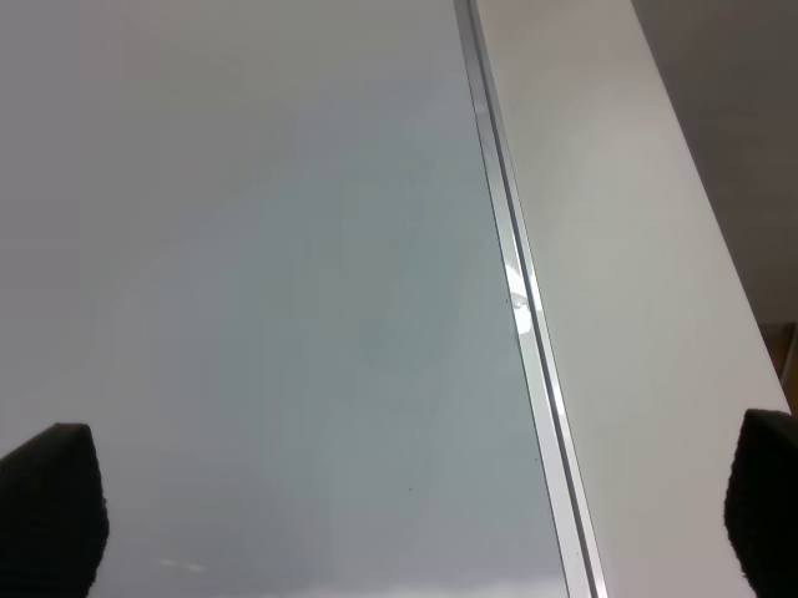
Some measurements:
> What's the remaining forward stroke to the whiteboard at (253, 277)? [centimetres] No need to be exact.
35
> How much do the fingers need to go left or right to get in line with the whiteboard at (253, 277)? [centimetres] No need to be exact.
9 left
